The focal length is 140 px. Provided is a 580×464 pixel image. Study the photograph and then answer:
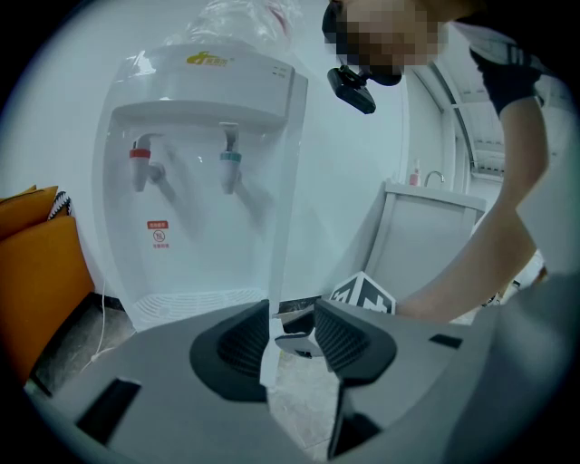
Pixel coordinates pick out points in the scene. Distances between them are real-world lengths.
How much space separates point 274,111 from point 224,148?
84 millimetres

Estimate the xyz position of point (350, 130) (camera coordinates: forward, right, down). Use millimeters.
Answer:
(505, 273, -463)

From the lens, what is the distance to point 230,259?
21.7cm

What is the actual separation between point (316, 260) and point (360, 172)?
1.583 ft

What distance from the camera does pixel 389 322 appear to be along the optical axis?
61mm

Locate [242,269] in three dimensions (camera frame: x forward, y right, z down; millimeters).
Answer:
(230, -84, 65)

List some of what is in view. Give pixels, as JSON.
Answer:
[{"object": "white water dispenser", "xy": [209, 164]}]

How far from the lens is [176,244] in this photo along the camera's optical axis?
0.566 ft

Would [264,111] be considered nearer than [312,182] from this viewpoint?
Yes

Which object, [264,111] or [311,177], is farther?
[311,177]

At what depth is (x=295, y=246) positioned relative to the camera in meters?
0.60

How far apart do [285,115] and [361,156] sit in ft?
1.90

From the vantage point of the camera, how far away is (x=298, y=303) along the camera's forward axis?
0.71 meters

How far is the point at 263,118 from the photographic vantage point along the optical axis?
0.15m

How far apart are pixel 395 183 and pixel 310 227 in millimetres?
548

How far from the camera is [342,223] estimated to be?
0.64 meters

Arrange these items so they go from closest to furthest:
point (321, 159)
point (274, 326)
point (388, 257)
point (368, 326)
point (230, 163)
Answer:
point (368, 326)
point (230, 163)
point (274, 326)
point (321, 159)
point (388, 257)

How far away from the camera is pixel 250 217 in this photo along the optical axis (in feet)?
0.69
